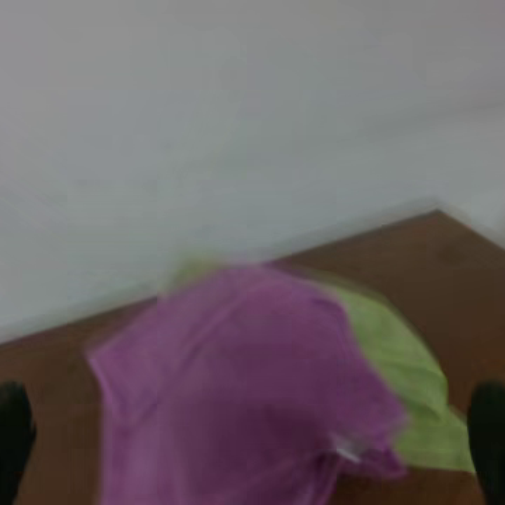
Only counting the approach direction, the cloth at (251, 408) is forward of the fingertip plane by 167 mm.
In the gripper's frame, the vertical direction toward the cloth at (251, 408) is down.
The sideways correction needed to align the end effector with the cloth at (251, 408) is 5 mm right.
